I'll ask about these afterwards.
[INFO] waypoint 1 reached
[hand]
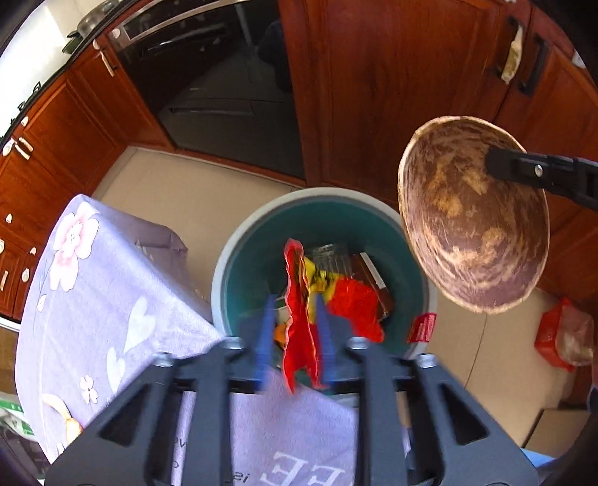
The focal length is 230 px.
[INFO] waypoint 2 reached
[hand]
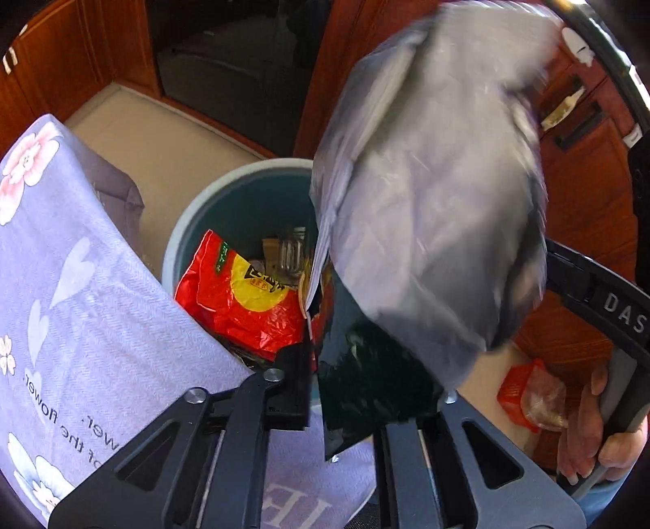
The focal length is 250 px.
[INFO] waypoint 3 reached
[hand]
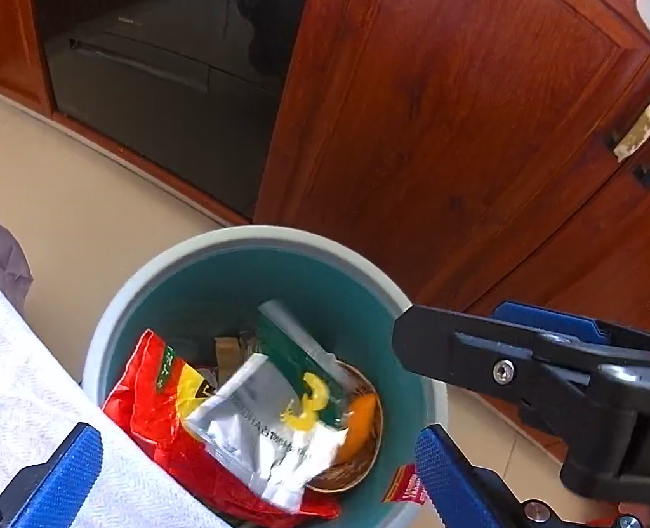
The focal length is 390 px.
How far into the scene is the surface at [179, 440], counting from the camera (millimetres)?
214 mm.
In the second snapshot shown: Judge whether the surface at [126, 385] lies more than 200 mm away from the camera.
No.
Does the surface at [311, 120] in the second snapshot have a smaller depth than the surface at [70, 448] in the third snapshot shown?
No.
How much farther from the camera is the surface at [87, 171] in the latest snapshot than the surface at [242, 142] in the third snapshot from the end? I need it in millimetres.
144 mm.
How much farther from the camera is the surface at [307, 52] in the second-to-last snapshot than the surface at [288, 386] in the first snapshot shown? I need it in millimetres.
184 mm.
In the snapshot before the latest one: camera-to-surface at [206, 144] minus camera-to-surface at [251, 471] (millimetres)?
666 mm.
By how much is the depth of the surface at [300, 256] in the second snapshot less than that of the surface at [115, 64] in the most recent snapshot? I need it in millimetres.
274 mm.
